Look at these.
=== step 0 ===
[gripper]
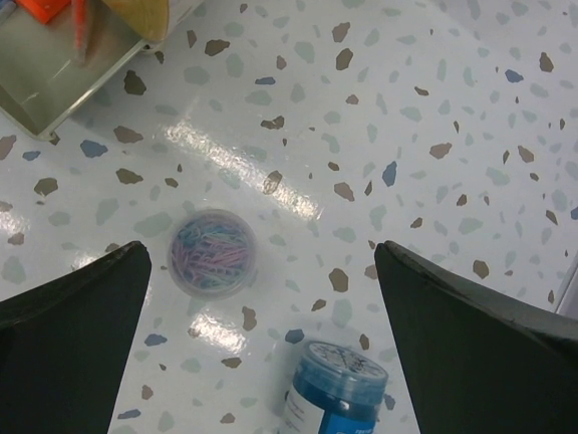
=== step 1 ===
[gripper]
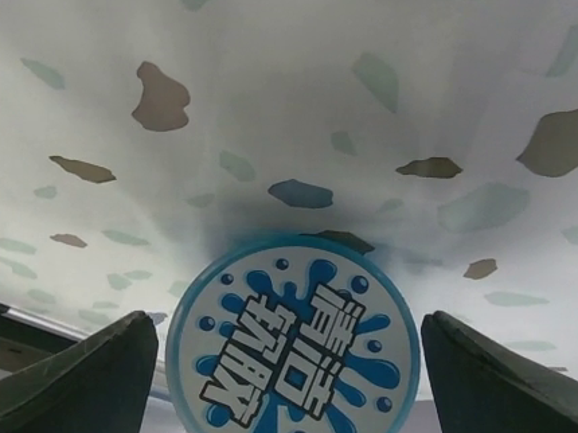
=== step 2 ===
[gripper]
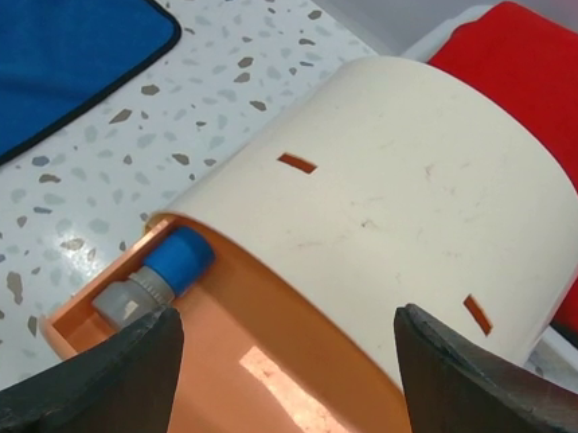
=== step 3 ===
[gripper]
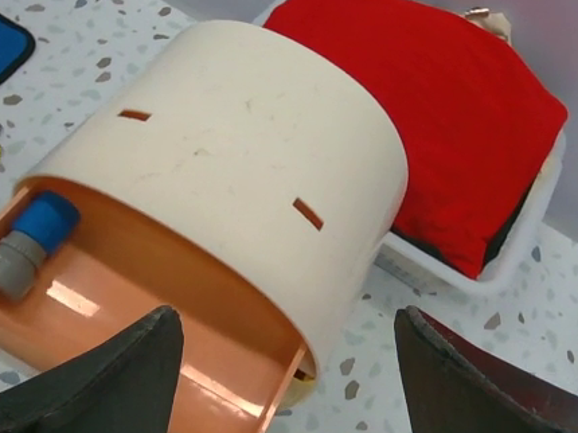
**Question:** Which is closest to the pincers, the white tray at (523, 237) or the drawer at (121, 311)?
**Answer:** the drawer

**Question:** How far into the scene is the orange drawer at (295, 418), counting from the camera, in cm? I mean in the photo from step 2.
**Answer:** 27.6 cm

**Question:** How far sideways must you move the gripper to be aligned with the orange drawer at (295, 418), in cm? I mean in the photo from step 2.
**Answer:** right by 0.3 cm

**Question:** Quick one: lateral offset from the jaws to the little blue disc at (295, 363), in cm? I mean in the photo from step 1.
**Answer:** right by 0.2 cm

